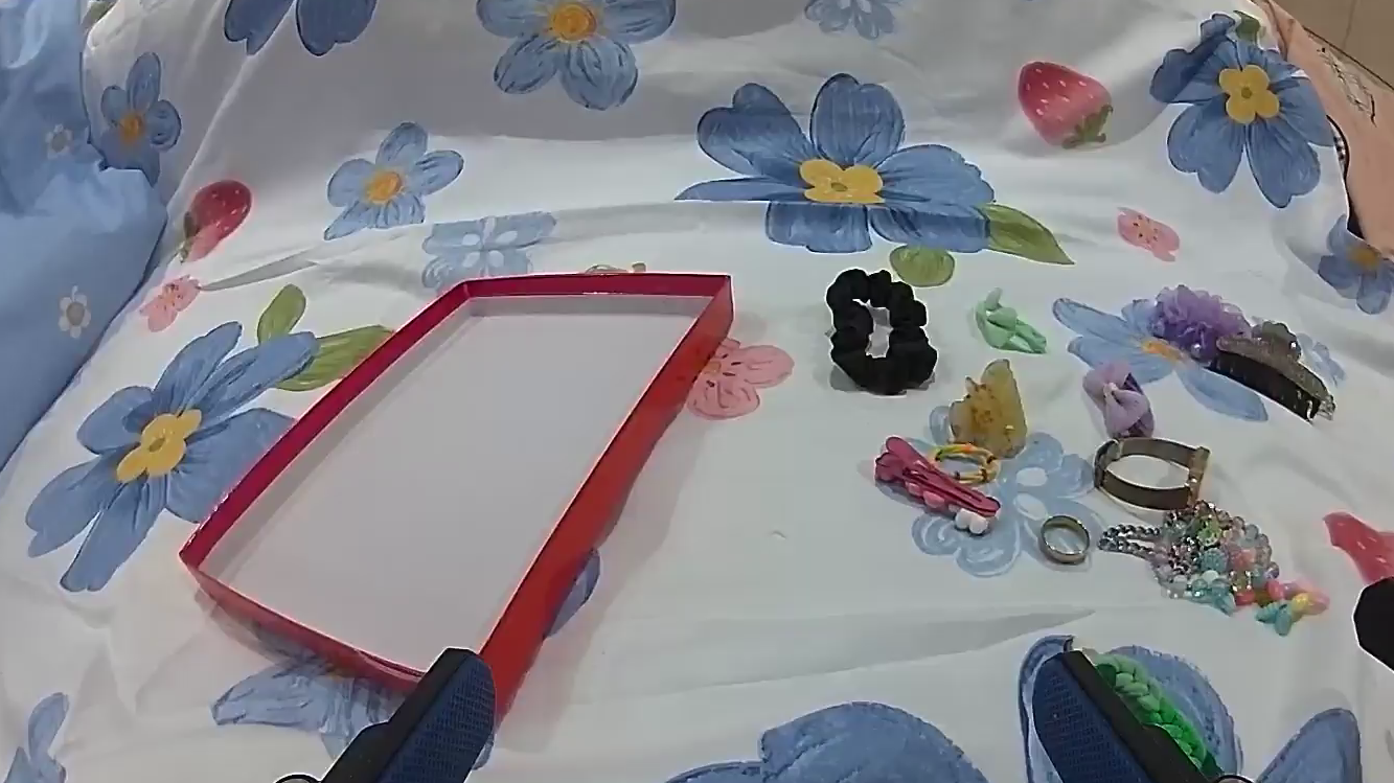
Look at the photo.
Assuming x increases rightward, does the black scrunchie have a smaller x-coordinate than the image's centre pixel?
no
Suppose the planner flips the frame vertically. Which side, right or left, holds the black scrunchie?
right
